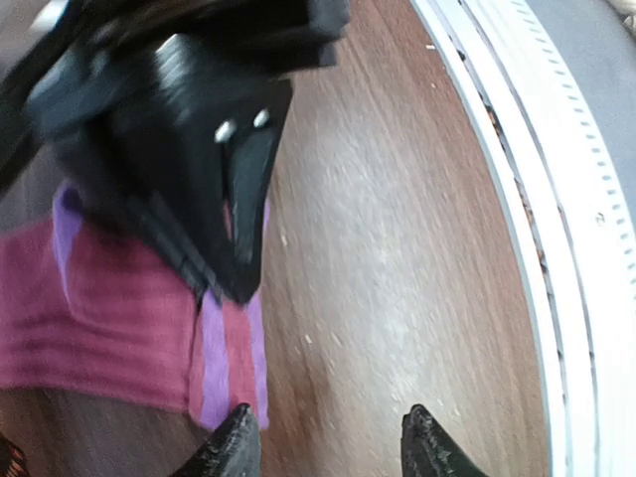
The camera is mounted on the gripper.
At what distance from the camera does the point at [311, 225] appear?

0.145 m

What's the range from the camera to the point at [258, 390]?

0.117 m

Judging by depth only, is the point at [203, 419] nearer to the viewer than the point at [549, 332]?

Yes

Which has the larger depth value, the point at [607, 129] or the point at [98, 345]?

The point at [607, 129]

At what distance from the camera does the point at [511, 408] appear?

0.143 m

